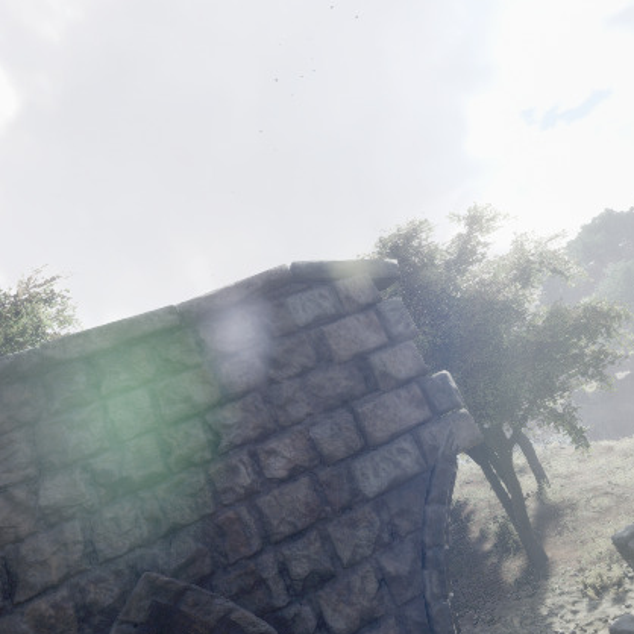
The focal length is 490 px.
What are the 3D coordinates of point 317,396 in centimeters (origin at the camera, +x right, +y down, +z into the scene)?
(0, 75, 467)

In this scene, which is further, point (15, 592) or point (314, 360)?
point (314, 360)

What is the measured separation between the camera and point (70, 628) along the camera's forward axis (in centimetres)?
357

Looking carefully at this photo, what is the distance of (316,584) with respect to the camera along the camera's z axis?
403 cm

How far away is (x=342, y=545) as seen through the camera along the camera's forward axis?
4192 millimetres

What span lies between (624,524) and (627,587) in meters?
3.16

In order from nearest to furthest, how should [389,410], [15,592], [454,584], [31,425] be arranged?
1. [15,592]
2. [31,425]
3. [389,410]
4. [454,584]

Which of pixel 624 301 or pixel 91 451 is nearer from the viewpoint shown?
pixel 91 451

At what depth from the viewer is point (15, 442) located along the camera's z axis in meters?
3.96

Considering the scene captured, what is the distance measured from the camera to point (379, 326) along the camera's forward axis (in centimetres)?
508

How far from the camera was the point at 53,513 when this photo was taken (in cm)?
383

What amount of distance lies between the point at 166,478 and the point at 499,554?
14.5 meters

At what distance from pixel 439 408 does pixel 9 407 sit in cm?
385

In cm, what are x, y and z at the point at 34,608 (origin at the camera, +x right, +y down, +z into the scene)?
(-205, 210, 357)

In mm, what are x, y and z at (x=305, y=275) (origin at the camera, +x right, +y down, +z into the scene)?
(-131, -446, 5133)

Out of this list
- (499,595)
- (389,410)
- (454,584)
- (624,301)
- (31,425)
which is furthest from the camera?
(624,301)

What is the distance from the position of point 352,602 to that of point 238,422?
1704mm

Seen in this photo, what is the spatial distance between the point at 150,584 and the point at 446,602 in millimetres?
2368

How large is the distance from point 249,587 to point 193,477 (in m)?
0.95

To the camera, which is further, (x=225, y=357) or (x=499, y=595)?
(x=499, y=595)

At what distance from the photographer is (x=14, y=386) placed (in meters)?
4.13

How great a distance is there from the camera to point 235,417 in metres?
4.42

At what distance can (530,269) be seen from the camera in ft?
47.3
